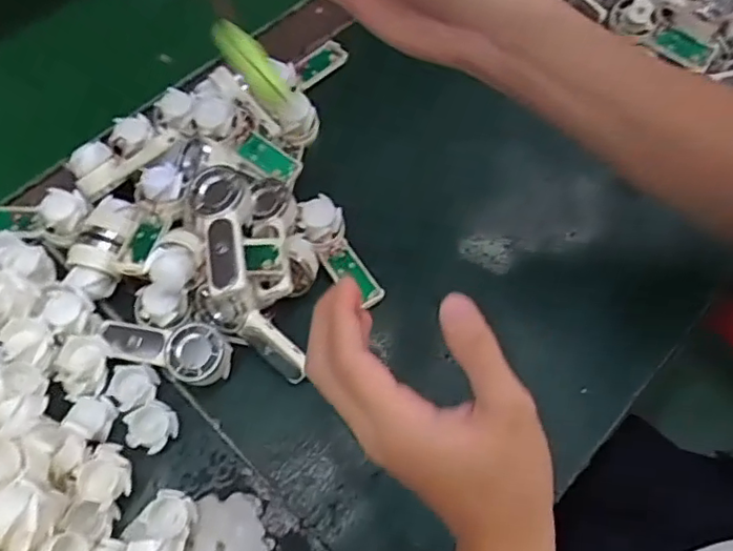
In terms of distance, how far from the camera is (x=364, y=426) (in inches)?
11.64

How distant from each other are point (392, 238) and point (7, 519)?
335 mm

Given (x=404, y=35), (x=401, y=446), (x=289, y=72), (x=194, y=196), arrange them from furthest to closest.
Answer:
(x=289, y=72)
(x=194, y=196)
(x=404, y=35)
(x=401, y=446)

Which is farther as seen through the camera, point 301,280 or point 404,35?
point 301,280

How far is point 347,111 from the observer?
0.584 meters

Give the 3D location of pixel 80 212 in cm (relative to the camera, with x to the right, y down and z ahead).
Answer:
(-20.8, -4.5, 45.7)

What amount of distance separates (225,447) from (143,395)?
0.215 feet

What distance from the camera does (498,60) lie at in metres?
0.352

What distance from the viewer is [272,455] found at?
425 mm

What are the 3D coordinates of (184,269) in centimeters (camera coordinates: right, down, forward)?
(-12.0, -0.4, 41.5)

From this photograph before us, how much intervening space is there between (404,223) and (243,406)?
0.210m

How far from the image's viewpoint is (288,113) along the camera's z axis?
19.97 inches

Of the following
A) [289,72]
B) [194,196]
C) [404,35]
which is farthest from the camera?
[289,72]

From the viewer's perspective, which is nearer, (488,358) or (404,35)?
(488,358)

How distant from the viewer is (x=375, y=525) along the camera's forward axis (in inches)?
16.16

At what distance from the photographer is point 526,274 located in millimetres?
533

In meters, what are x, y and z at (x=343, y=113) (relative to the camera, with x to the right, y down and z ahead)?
(-0.021, -0.150, 0.584)

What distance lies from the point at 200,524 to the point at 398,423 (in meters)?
0.188

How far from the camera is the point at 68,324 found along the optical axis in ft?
1.382

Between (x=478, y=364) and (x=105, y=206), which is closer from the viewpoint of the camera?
(x=478, y=364)

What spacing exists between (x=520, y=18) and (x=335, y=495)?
30.6cm

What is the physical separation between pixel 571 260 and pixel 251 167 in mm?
274

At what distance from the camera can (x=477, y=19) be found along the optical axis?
1.096ft
